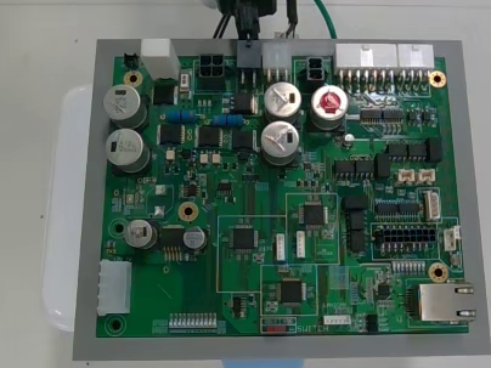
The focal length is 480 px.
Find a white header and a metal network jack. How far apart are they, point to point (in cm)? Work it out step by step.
White header: at (114, 286), depth ≈ 21.1 cm
Metal network jack: at (445, 303), depth ≈ 20.5 cm
Gap across the image ≈ 14.4 cm
Depth gap = 21.1 − 20.5 = 0.6 cm
Straight-line distance = √(gap across the image² + depth gap²) = √(14.4² + 0.6²) = 14.4 cm
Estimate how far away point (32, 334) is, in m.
0.355
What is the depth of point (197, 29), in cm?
41.3
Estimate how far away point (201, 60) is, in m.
0.232
